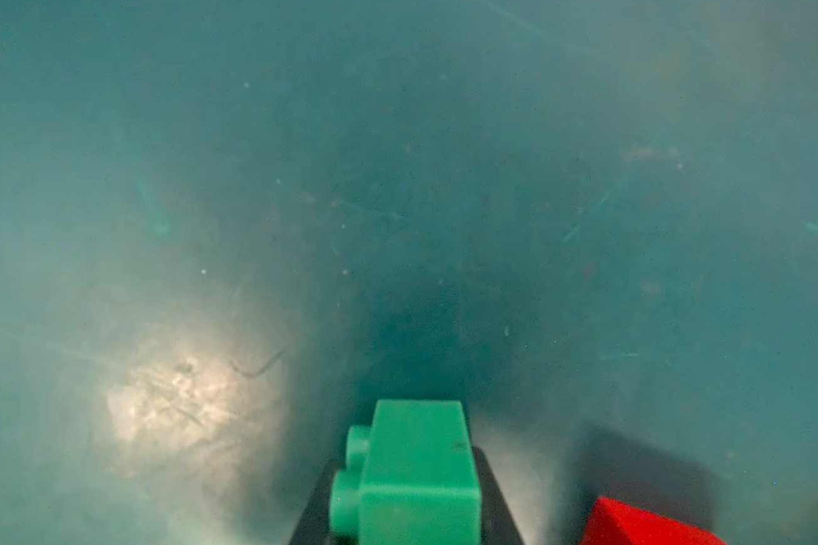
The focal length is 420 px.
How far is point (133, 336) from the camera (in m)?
0.10
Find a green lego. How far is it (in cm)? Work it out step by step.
Position in the image: (407, 486)
Edges: (333, 485), (479, 485)
Apparent size = 479 - 333 = 146 px
Real size ≈ 2.5 cm
Depth = focal length * real size / apparent size = 420 * 2.5 / 146 = 7.2 cm
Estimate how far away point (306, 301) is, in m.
0.10
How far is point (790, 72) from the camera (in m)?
0.10
